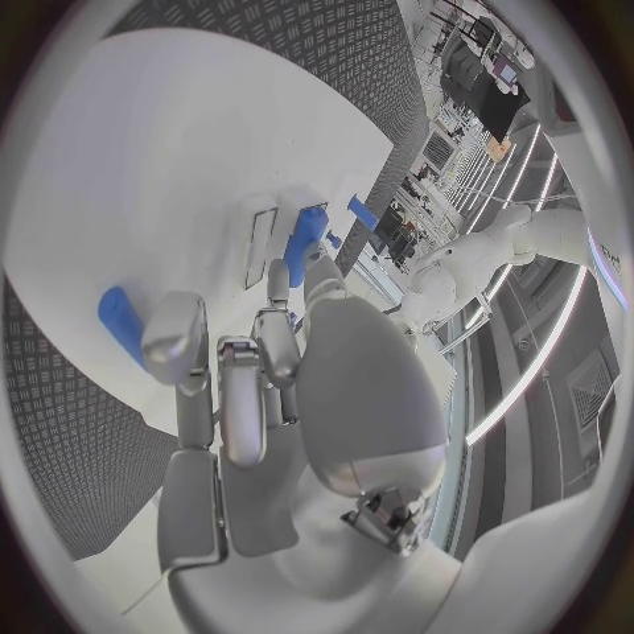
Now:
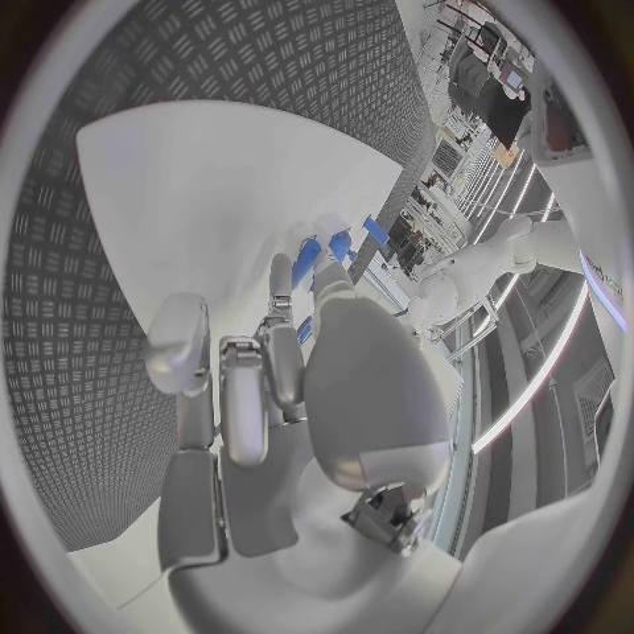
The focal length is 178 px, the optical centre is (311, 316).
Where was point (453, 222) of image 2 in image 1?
[444, 215]
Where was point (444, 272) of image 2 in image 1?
[440, 263]
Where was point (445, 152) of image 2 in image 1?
[437, 144]
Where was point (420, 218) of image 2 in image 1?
[412, 210]
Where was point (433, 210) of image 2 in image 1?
[425, 202]
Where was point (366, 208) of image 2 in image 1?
[352, 186]
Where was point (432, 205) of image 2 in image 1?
[423, 197]
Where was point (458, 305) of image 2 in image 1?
[457, 299]
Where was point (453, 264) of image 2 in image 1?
[450, 254]
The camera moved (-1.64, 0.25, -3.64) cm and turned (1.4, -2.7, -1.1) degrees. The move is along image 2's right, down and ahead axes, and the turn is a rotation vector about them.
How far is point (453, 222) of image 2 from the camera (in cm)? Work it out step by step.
Same point in image 1: (444, 215)
Lens distortion: too large to triangulate
Depth ≈ 224.0 cm
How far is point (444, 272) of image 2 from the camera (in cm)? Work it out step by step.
Same point in image 1: (440, 263)
Lens distortion: too large to triangulate
Depth ≈ 31.3 cm
